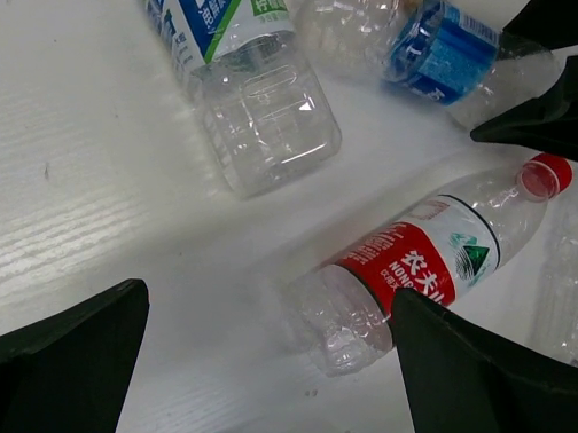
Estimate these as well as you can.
### What distance is the red-label bottle at <423, 267> from the camera at? Reply in plain English.
The red-label bottle at <423, 267> is at a depth of 258 millimeters.

### What is the distance between the camera and point <310, 20>? Reply in plain English.
The z-distance from the camera to point <310, 20> is 309 millimeters.

### the depth at point <479, 419>? Reply in plain English.
The depth of point <479, 419> is 79 millimeters.

### Point <327, 341> or point <571, 203>, which one's closer? Reply in plain English.
Depth-wise, of point <571, 203> and point <327, 341>, the nearer is point <327, 341>.

### How far is point <117, 222> from where the picture was taken? Reply in plain English.
The depth of point <117, 222> is 259 millimeters.

### How far is point <366, 269> away from the red-label bottle at <423, 267>? Reply in plain English.
Going straight from point <366, 269> to the red-label bottle at <423, 267> covers 33 millimeters.

### Tell me the distance from the viewpoint to point <366, 269>. Reply in plain English.
Along the camera's viewing axis, point <366, 269> is 257 millimeters out.

### Let me know the depth of point <90, 34>. Reply in plain English.
Looking through the camera, point <90, 34> is about 261 millimeters away.

